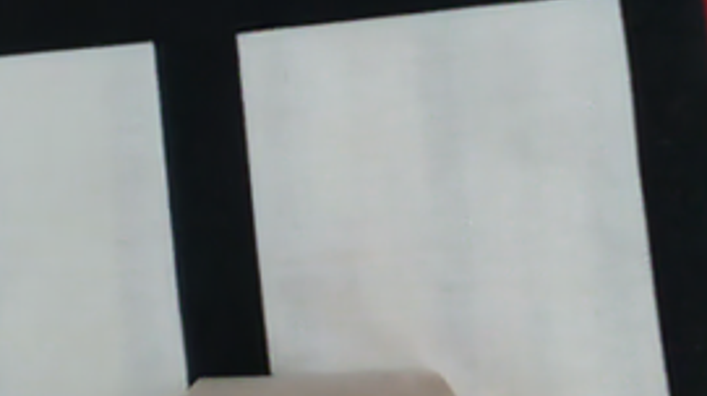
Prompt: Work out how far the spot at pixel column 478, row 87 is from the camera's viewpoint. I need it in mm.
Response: 301 mm.

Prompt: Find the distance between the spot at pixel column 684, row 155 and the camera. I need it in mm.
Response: 300 mm.

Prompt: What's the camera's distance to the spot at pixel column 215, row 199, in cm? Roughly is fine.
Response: 30 cm.

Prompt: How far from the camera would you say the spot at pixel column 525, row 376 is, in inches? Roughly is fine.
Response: 12 in.

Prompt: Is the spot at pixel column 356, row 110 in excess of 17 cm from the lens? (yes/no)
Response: Yes.

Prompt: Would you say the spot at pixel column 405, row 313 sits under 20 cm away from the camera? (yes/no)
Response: No.

